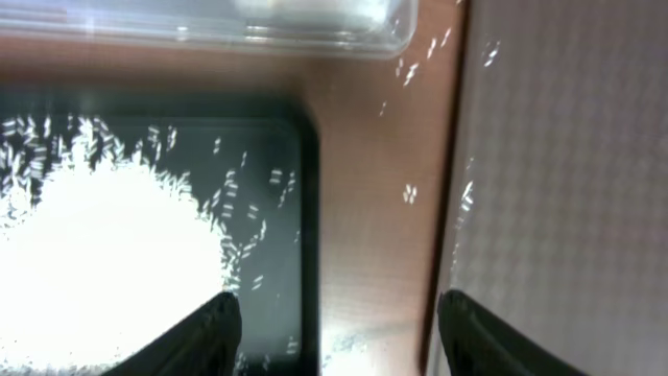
Question: Where along the depth axis is the spot at pixel x=307, y=113, counting from the camera? Roughly is fine.
Answer: around 9 inches

Question: Distance of the spot at pixel x=353, y=162 from the lens? Roughly is fine.
Answer: around 9 inches

Question: Depth comparison between the spot at pixel x=629, y=111 and the spot at pixel x=85, y=206: which is farther?
Answer: the spot at pixel x=629, y=111

Question: Estimate how far the spot at pixel x=85, y=206 lies from the spot at pixel x=624, y=262 in the physical scene. Roughly is fine.
Answer: around 15 inches

Question: How far does the camera sit from the spot at pixel x=276, y=163? Roughly is fine.
Answer: around 9 inches

Question: I need the actual distance from the spot at pixel x=535, y=194 to the spot at pixel x=307, y=113, not the on-screen one. Roughly is fine.
Answer: around 7 inches

Question: Quick check: how far is the spot at pixel x=629, y=111 from the spot at pixel x=276, y=163? Roughly is fine.
Answer: around 11 inches

Question: Tell me the distance from the camera to the spot at pixel x=535, y=194. Roughly is fine.
Answer: around 10 inches

